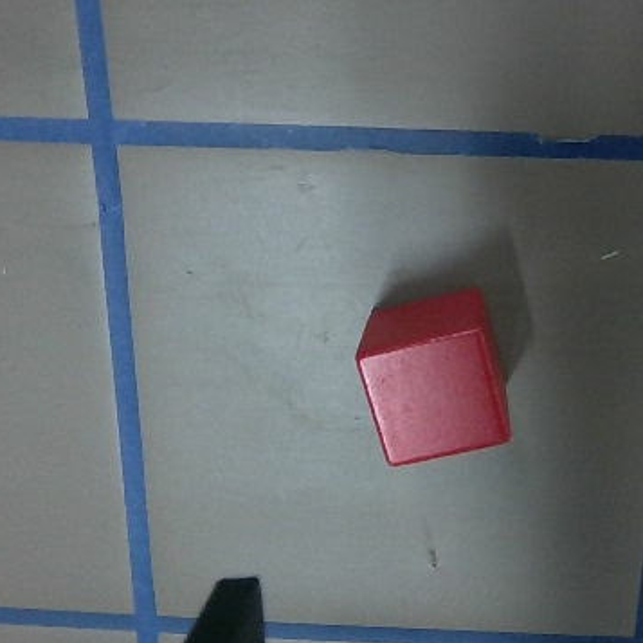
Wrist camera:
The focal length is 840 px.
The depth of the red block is 30.6 cm.
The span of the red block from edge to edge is 5.1 cm.
